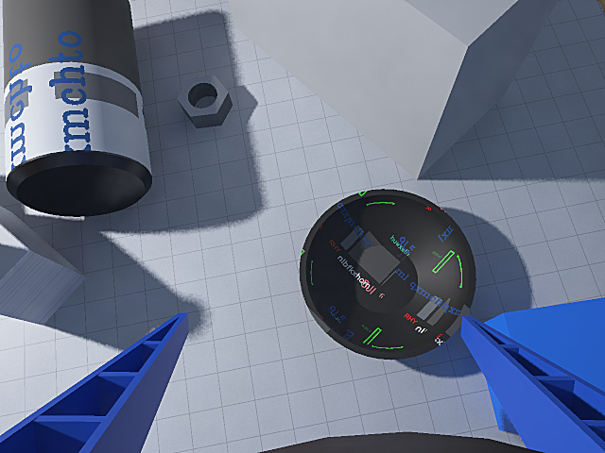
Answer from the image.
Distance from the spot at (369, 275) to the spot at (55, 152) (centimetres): 15.7 centimeters
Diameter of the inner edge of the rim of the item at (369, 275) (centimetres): 7.7 centimeters
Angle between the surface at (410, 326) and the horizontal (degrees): 37°
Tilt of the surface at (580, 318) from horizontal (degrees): 0°
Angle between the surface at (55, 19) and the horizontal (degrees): 12°
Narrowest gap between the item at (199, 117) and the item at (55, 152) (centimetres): 1.9 centimeters
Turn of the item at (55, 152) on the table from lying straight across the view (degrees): 78°
